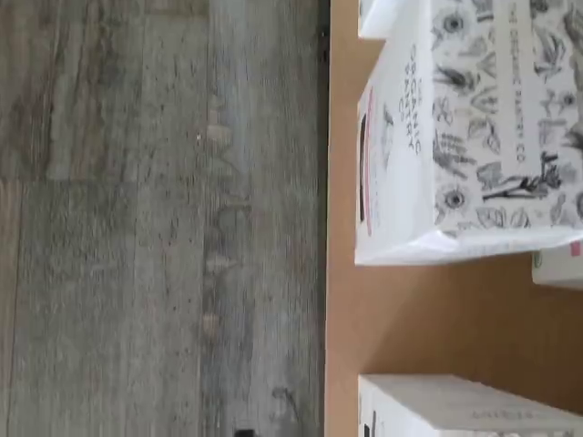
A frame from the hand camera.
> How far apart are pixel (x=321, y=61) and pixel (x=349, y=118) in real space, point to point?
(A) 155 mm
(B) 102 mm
(B) 102 mm
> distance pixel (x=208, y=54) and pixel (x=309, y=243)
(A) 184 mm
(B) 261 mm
(A) 184 mm
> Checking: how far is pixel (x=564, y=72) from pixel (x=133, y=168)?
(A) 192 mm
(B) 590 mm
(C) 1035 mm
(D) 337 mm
(D) 337 mm
